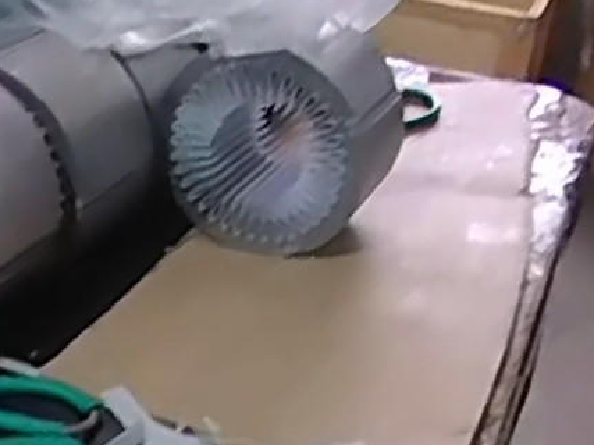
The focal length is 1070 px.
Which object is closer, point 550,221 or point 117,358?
point 117,358

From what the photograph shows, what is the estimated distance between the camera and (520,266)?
0.807m

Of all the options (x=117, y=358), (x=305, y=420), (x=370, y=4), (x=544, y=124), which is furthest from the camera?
(x=544, y=124)

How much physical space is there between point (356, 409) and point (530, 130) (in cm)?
56.8

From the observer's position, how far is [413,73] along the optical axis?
1229 millimetres

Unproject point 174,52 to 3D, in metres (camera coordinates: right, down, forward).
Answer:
(-0.098, -0.137, 0.857)

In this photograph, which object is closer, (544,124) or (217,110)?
(217,110)

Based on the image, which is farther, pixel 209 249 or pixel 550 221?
pixel 550 221

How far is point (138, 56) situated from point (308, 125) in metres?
0.145

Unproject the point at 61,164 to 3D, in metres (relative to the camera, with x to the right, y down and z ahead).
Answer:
(-0.150, -0.037, 0.674)

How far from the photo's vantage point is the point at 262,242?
2.625ft

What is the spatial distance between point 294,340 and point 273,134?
0.160 m

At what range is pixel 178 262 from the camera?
2.580 feet

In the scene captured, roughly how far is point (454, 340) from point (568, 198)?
321 millimetres

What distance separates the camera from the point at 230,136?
780 mm

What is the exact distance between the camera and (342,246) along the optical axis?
845mm

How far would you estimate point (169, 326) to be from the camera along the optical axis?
74.4 cm

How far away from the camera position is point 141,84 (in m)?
0.796

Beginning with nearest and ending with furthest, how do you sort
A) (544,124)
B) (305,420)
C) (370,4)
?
(305,420), (370,4), (544,124)

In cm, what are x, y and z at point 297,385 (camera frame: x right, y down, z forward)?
(0.0, 10.3, 67.2)

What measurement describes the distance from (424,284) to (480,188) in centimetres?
22.8

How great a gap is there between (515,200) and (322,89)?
0.882 feet

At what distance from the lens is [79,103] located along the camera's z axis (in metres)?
0.764
